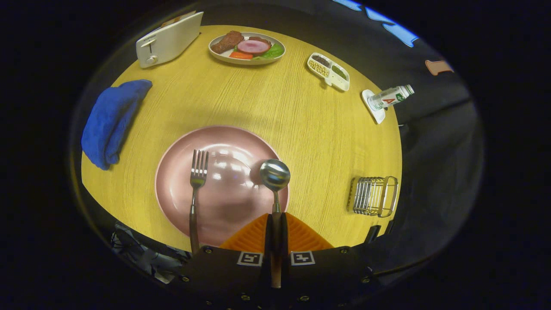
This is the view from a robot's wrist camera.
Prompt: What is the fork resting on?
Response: The pink plate

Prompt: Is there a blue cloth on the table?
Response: Yes, there is a blue cloth at the left edge of the table.

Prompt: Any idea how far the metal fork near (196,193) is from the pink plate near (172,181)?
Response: roughly 4.7 cm

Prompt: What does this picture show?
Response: A fisheye view from a gripper over a light wooden table, with a pink plate, a fork, a spoon, a dish of food, a blue cloth and a few other items.

